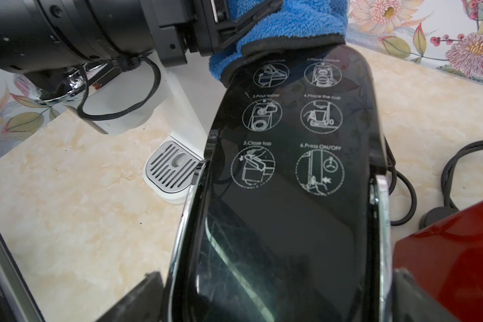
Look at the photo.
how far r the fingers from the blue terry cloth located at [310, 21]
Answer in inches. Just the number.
5.7

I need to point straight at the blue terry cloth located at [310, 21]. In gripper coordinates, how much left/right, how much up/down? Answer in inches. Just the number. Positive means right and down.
[0.8, -3.8]

